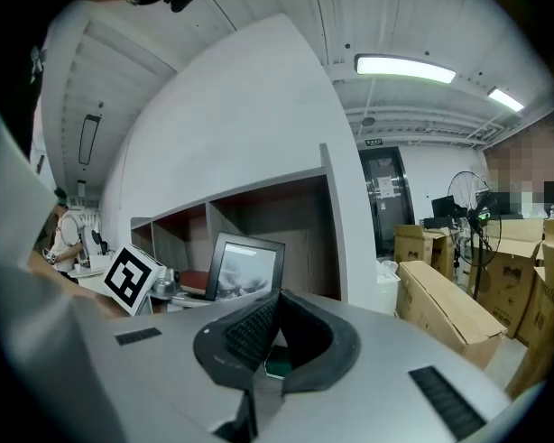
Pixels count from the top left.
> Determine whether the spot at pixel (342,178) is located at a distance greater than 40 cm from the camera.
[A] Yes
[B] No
[B] No
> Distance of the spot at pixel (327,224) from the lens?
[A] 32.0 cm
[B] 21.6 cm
[A] 32.0 cm
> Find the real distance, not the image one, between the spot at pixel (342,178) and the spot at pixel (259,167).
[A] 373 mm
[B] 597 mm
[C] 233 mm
[C] 233 mm
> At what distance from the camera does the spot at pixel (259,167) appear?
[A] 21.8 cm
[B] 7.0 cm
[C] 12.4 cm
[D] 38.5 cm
[D] 38.5 cm
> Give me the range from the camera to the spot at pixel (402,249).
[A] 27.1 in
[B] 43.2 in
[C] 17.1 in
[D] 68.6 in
[D] 68.6 in
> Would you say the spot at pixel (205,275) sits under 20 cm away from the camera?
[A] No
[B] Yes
[A] No
